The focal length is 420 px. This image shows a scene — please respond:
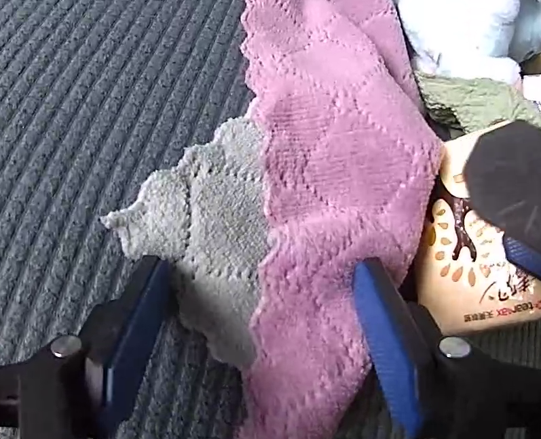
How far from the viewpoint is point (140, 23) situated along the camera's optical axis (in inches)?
5.85

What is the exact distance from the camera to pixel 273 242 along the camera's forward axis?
5.26 inches

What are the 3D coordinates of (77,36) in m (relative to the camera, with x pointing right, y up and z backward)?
(-0.074, 0.068, -0.136)

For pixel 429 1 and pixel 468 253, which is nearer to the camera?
pixel 468 253

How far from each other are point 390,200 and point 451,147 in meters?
0.037

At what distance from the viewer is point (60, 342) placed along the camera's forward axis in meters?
0.079

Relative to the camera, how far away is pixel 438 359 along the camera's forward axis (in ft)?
0.262

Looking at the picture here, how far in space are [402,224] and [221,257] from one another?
61mm

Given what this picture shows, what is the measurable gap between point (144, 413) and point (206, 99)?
112 millimetres

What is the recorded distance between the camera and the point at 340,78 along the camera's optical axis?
151 mm

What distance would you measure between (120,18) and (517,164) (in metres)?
0.151

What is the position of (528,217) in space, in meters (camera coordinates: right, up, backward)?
(0.042, -0.001, -0.059)

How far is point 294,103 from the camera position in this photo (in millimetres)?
149

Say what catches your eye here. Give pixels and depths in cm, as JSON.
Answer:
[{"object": "grey sofa seat", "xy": [9, 97], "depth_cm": 12.0}]

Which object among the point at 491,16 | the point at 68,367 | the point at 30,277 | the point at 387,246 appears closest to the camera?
the point at 68,367

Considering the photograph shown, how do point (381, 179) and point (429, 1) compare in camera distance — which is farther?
point (429, 1)

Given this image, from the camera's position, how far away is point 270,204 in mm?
140

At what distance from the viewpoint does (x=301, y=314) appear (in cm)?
12.3
